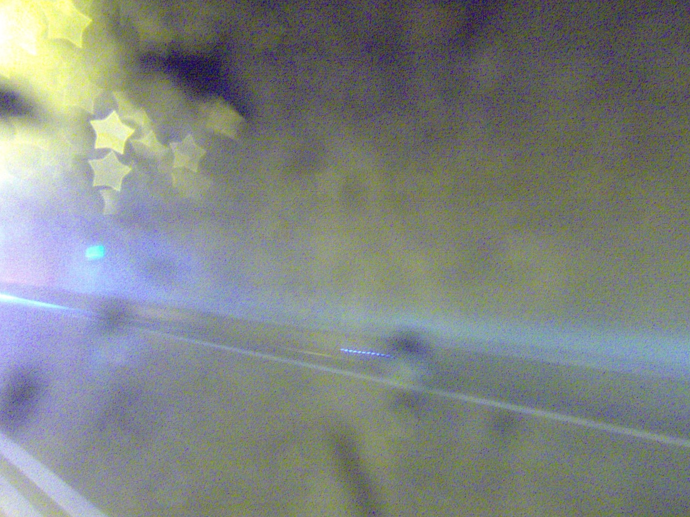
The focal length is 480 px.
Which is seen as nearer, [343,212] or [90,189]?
[343,212]

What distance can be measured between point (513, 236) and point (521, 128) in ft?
4.39

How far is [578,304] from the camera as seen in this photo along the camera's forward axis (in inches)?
226

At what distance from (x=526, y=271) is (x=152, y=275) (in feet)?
31.0

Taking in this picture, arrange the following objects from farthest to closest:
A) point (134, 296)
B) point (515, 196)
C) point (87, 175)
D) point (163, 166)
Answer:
point (87, 175)
point (134, 296)
point (163, 166)
point (515, 196)

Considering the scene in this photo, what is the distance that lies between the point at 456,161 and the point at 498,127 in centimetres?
69

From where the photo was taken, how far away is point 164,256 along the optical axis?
11.9 m

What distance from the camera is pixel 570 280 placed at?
5799 millimetres

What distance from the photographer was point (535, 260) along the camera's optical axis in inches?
239

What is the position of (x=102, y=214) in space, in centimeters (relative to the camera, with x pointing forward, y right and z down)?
(1414, -730, -128)

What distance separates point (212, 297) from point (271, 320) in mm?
2086

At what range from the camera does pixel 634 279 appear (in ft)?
17.8

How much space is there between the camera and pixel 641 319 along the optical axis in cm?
534

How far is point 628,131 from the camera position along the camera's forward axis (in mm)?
5409

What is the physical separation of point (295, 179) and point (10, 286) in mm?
16481

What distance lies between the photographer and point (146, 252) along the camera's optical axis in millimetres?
12493

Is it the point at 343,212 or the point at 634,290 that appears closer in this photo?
the point at 634,290

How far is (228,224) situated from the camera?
33.2ft

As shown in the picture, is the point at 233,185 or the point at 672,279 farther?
the point at 233,185

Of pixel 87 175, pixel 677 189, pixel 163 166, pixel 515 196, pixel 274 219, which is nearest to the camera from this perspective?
pixel 677 189

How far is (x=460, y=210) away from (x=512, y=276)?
1.14m

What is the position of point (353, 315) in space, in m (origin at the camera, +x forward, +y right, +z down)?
(7.81, 0.13, 0.90)

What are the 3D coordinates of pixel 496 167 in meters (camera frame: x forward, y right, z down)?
(6.37, 2.00, -1.17)
